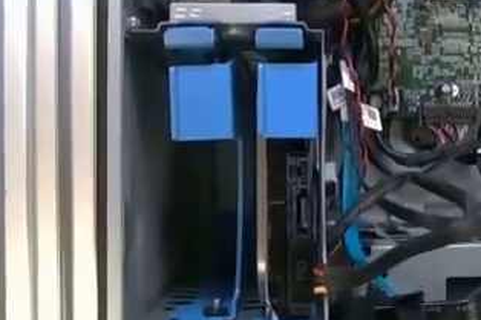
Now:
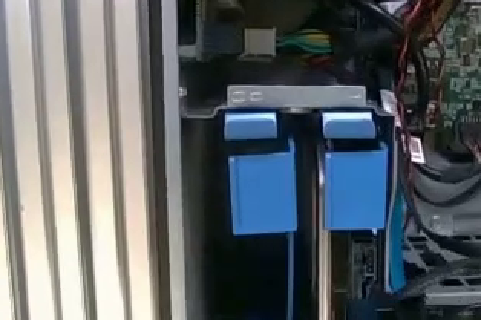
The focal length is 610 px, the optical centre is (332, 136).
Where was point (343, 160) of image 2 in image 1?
[276, 70]
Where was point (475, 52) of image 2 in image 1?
[436, 42]
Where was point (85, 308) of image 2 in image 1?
[59, 292]
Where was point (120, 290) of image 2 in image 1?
[95, 274]
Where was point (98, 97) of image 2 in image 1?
[83, 86]
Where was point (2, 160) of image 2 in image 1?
out of view
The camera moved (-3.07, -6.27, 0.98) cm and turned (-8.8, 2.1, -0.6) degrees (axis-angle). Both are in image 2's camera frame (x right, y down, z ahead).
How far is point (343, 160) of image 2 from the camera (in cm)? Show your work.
In image 1: (276, 70)
Lens distortion: small
With the camera's turn undone = (276, 70) rotated by (8.8, -2.1, 0.6) degrees = (253, -28)
Shift in y = -28 - 160 = -188 px
Pixels from centre = -28 - 136 = -164 px
Depth = (focal length * move down - pixels from centre * move ahead) / shift = (610 * (-6.27) - (-164) * 0.98) / (-188) = (-3824.7 - (-160.72)) / (-188) = -3663.98 / (-188) = 19.5 cm
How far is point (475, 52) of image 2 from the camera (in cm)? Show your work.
In image 1: (436, 42)
Lens distortion: small
With the camera's turn undone = (436, 42) rotated by (8.8, -2.1, 0.6) degrees = (418, -55)
Shift in y = -55 - 52 = -107 px
Pixels from centre = -55 - 136 = -191 px
Depth = (focal length * move down - pixels from centre * move ahead) / shift = (610 * (-6.27) - (-191) * 0.98) / (-107) = (-3824.7 - (-187.18)) / (-107) = -3637.52 / (-107) = 34.0 cm
